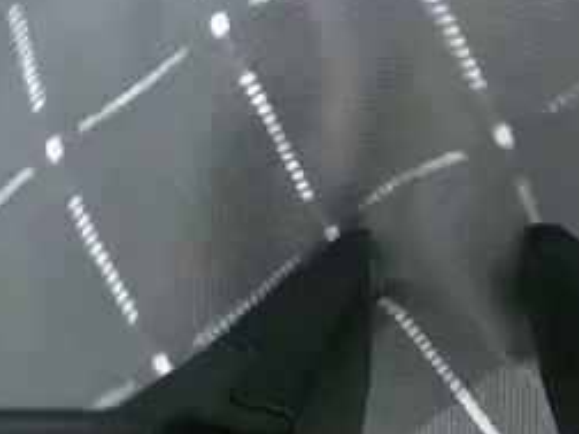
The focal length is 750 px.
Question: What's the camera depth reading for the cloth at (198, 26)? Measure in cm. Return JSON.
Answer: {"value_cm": 11.8}

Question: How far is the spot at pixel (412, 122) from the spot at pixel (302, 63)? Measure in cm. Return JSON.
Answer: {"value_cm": 1.9}

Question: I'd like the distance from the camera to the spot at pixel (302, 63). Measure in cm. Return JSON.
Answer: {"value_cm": 11.3}

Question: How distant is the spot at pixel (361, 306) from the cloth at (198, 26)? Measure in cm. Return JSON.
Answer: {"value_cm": 5.5}

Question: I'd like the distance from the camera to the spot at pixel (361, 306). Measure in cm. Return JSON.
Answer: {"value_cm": 8.8}

